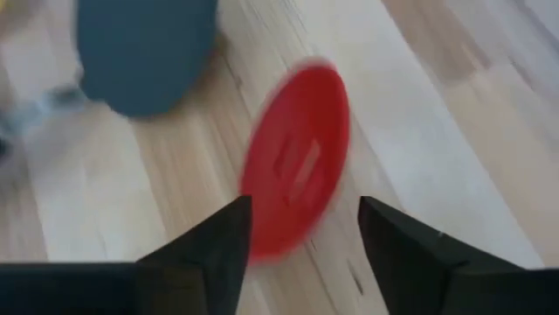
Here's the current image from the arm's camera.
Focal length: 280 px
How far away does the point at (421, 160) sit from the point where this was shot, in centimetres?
14.7 centimetres
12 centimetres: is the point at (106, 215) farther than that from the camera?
Yes
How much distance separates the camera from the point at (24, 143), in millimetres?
208 millimetres
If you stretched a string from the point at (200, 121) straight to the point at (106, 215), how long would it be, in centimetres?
8.8 centimetres
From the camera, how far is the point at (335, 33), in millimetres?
168 millimetres
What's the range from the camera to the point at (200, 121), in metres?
0.179 metres
